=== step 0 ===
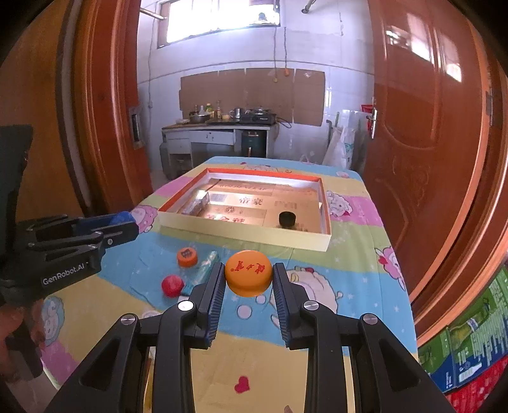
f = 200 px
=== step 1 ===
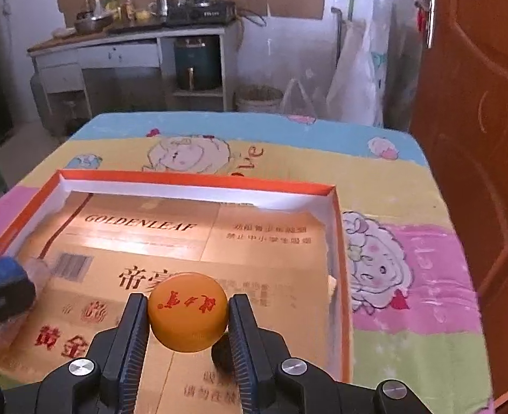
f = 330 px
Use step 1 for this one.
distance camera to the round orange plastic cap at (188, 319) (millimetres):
108
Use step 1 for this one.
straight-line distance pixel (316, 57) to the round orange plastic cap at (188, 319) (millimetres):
2034
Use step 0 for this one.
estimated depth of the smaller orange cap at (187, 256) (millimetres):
264
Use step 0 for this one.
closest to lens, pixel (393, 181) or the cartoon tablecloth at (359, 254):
cartoon tablecloth at (359, 254)
